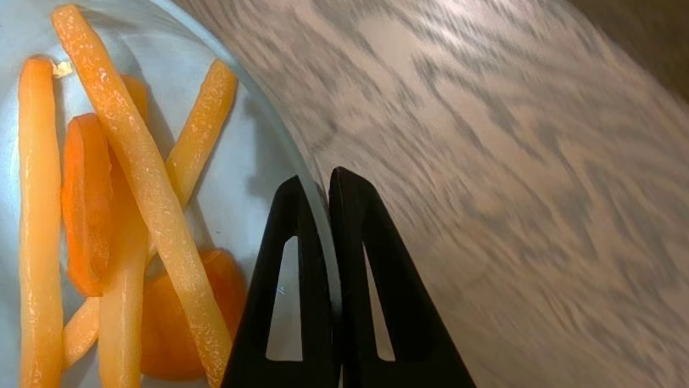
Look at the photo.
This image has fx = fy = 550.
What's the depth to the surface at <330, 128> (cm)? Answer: The camera sees the surface at <330, 128> at a depth of 54.4 cm.
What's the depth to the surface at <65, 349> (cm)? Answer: The camera sees the surface at <65, 349> at a depth of 13.1 cm.
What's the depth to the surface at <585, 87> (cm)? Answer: The camera sees the surface at <585, 87> at a depth of 52.9 cm.
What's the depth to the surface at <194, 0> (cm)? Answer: The camera sees the surface at <194, 0> at a depth of 50.9 cm.
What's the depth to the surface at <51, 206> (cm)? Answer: The camera sees the surface at <51, 206> at a depth of 12.5 cm.
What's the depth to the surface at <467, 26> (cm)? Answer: The camera sees the surface at <467, 26> at a depth of 51.5 cm.
